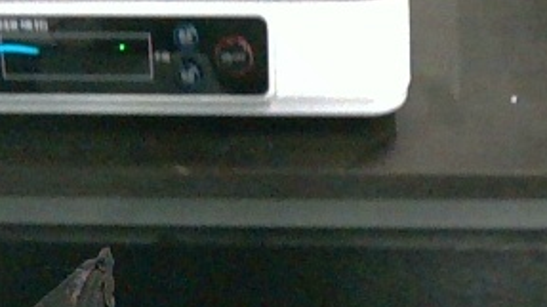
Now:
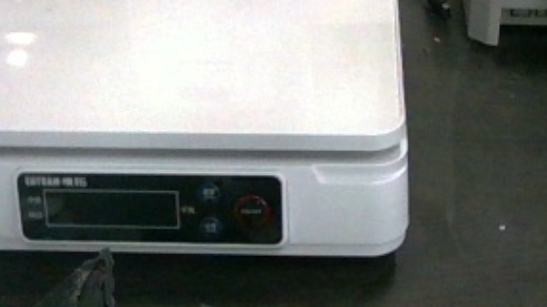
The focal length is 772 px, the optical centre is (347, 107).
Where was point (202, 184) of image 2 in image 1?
[178, 26]
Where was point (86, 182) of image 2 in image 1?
[48, 25]
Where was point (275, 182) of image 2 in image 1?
[259, 23]
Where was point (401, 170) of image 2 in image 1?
[400, 16]
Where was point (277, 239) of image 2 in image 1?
[263, 89]
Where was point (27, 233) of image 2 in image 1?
out of view
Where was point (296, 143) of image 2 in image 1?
out of view
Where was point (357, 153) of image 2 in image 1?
out of view
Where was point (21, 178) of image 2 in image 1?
out of view
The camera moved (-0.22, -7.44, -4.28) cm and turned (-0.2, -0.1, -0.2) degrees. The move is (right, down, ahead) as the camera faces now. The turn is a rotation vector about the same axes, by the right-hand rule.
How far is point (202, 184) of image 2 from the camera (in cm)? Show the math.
In image 1: (178, 26)
Lens distortion: small
Corrected for the turn = (178, 26) rotated by (0.2, 0.1, 0.2) degrees = (180, 23)
Parallax in y = 23 - 184 = -161 px
Pixels from centre = 23 - 107 = -84 px
Depth = (focal length * move down - pixels from centre * move ahead) / parallax = (772 * (-7.44) - (-84) * (-4.28)) / (-161) = (-5743.68 - 359.52) / (-161) = -6103.2 / (-161) = 37.9 cm
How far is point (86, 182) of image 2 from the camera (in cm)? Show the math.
In image 1: (48, 25)
Lens distortion: small
Corrected for the turn = (48, 25) rotated by (0.2, 0.1, 0.2) degrees = (50, 21)
Parallax in y = 21 - 182 = -161 px
Pixels from centre = 21 - 107 = -86 px
Depth = (focal length * move down - pixels from centre * move ahead) / parallax = (772 * (-7.44) - (-86) * (-4.28)) / (-161) = (-5743.68 - 368.08) / (-161) = -6111.76 / (-161) = 38.0 cm
